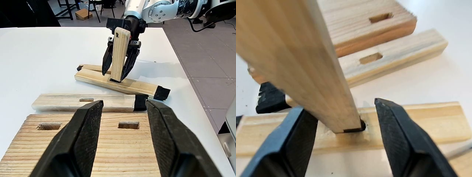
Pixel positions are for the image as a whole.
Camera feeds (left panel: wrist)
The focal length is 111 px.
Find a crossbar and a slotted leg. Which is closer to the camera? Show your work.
Crossbar: pixel (120, 47), depth ~ 21.5 cm
Slotted leg: pixel (140, 86), depth ~ 26.4 cm
Depths: 21.5 < 26.4
Answer: crossbar
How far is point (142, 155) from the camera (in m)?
0.166
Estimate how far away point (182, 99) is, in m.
0.258
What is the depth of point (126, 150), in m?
0.170
